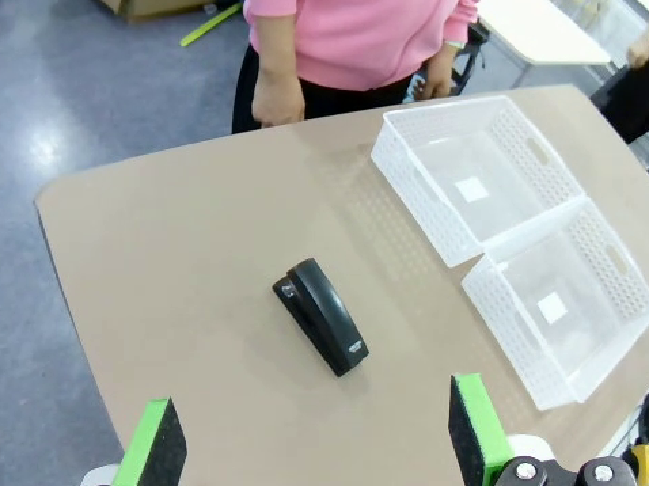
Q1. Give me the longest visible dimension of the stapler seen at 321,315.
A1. ~11.4 centimetres.

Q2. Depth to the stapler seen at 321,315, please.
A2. ~46.6 centimetres.

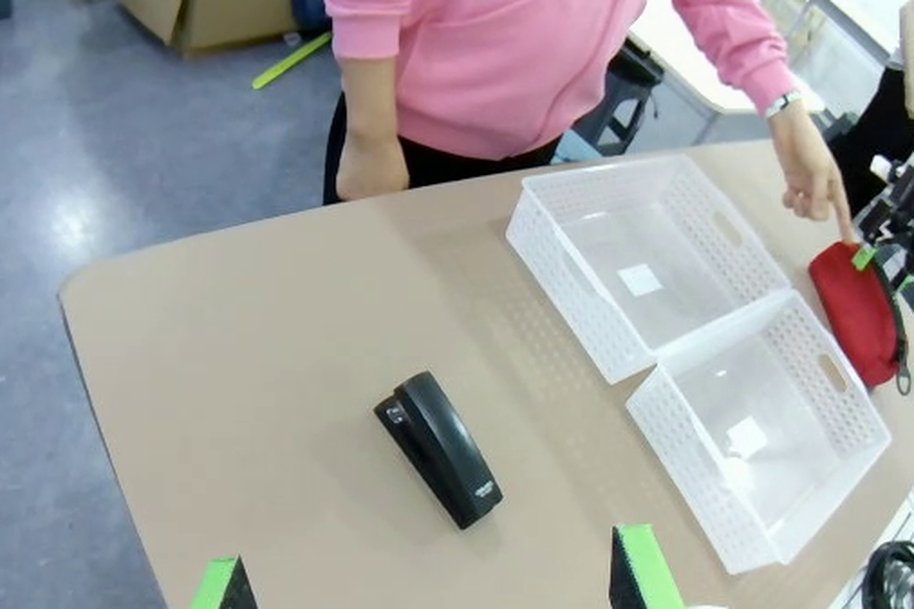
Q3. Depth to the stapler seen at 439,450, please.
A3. ~46.6 centimetres.

